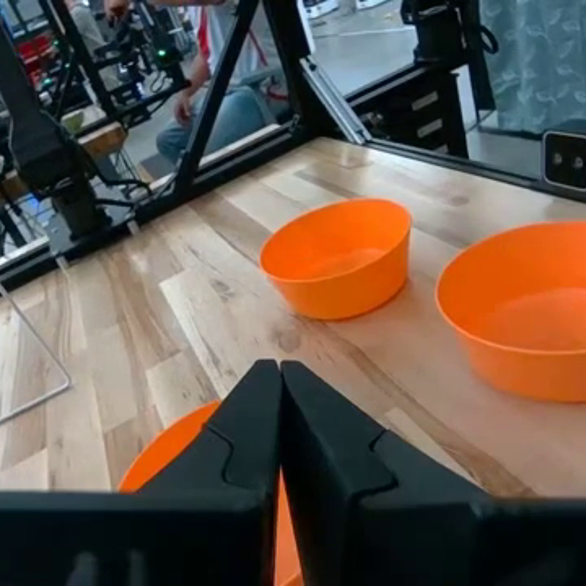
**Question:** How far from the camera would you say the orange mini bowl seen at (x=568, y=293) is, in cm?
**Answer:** 32.7

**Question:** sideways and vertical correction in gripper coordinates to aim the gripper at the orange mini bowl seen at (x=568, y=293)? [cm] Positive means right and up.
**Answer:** (19.5, -5.4)

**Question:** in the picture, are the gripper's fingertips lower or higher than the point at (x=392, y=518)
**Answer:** higher

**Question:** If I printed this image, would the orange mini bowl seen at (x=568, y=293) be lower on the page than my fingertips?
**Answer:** no

